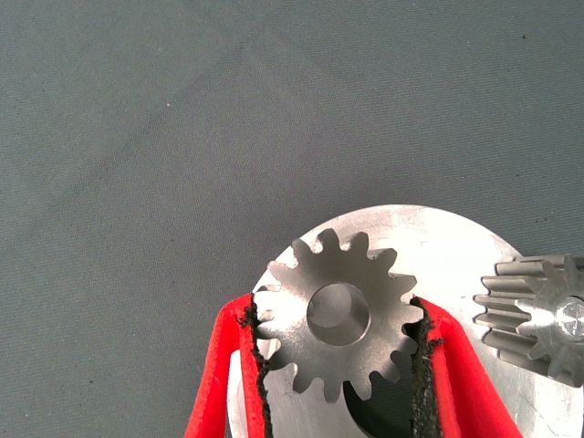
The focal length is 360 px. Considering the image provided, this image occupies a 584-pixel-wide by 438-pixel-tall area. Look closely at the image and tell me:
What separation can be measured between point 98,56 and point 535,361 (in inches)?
8.14

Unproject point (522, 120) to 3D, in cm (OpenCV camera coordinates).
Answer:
(10.2, -4.6, 16.0)

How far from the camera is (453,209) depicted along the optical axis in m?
0.152

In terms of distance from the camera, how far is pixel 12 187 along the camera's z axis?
14.4 centimetres

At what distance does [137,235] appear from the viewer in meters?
0.143

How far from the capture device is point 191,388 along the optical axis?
0.444 ft

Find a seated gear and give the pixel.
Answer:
(543,315)

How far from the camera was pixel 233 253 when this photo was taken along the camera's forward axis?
0.473 feet

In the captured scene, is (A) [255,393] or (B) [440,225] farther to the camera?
(B) [440,225]

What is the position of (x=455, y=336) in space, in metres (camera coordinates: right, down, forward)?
(0.035, 0.025, 0.079)

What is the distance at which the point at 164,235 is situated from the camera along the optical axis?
14.4cm

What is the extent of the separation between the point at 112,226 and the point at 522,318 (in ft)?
0.503

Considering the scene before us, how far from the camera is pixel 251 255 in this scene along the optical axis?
144mm

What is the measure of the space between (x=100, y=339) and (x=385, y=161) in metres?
0.136

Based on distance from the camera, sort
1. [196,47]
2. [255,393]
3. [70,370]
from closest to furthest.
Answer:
[255,393], [70,370], [196,47]

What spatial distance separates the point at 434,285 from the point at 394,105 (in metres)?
0.080

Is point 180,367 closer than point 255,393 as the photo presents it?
No

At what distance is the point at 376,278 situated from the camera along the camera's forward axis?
8.7 centimetres

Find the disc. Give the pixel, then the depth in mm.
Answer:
[428,243], 138 mm
